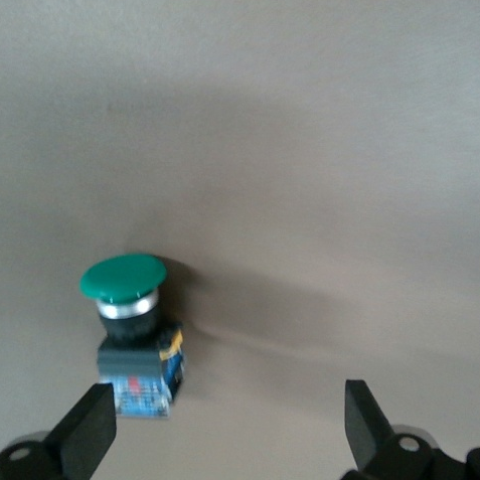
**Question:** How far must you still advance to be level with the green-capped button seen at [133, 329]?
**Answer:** Looks like 2.2 cm.

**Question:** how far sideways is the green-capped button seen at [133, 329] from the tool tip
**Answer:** Estimate: 4.8 cm left.

